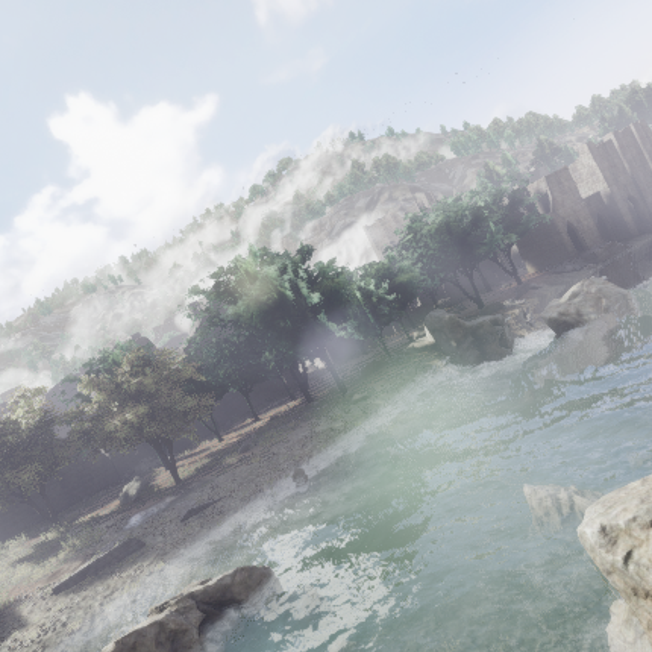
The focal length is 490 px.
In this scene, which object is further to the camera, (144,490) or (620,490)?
(144,490)

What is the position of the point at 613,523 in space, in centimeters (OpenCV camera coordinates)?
(467, 325, 848)

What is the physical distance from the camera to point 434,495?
1956 cm

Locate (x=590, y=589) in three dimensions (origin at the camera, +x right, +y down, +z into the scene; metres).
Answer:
(6.11, 6.14, 12.06)

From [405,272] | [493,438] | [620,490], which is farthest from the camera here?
[405,272]

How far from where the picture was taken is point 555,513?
47.3 ft

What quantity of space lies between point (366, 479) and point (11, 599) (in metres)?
16.2

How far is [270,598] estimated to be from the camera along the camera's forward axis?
15240 mm

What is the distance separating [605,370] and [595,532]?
66.4ft

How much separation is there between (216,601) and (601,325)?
83.3ft

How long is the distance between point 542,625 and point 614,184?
2477 inches

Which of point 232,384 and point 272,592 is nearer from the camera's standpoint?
point 272,592

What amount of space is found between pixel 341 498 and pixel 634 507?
14838mm

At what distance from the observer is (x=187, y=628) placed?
1323 centimetres

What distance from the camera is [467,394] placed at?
98.0ft

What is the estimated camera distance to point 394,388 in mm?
34348

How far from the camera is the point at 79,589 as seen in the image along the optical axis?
19815mm

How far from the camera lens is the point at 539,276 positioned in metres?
56.1

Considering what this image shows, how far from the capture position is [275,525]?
2119 cm

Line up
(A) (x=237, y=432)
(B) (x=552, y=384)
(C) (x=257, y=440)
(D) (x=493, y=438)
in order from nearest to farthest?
(D) (x=493, y=438) < (B) (x=552, y=384) < (C) (x=257, y=440) < (A) (x=237, y=432)

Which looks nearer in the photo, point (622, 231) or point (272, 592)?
point (272, 592)

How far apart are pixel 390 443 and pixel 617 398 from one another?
1015 centimetres

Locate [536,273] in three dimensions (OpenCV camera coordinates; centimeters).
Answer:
(2435, -615, 5898)
